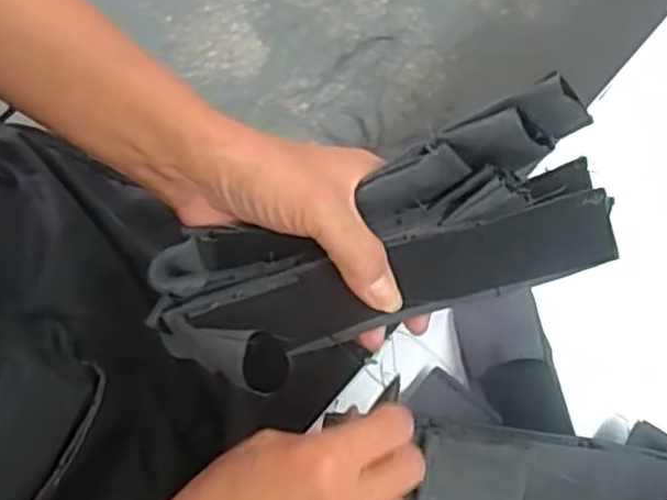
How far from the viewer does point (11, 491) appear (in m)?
0.389

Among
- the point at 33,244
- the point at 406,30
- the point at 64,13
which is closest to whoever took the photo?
the point at 64,13

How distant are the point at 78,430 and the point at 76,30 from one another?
0.217 metres

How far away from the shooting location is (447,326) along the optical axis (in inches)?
16.14

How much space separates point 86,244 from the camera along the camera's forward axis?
0.420 meters

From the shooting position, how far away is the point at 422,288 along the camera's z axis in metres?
0.319

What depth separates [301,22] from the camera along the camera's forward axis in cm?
131.4

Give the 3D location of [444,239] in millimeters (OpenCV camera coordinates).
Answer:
(47, -5, 305)

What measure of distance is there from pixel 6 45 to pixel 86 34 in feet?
0.107

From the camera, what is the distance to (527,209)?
0.971 ft

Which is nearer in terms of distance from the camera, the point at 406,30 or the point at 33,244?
the point at 33,244

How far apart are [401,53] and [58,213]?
974mm

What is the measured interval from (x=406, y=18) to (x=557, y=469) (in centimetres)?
109.7

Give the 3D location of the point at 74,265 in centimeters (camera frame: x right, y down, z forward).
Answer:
(-13.8, 0.8, 41.1)

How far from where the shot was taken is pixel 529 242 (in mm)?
304

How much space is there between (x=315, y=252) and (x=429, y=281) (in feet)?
0.169

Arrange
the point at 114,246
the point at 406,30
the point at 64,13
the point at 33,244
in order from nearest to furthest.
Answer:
the point at 64,13
the point at 33,244
the point at 114,246
the point at 406,30

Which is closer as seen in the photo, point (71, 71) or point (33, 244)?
point (71, 71)

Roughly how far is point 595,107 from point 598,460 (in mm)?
214

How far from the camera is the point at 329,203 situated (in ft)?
0.987

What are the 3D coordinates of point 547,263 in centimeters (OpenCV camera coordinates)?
(9.3, 0.6, 30.9)

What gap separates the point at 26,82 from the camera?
0.321m
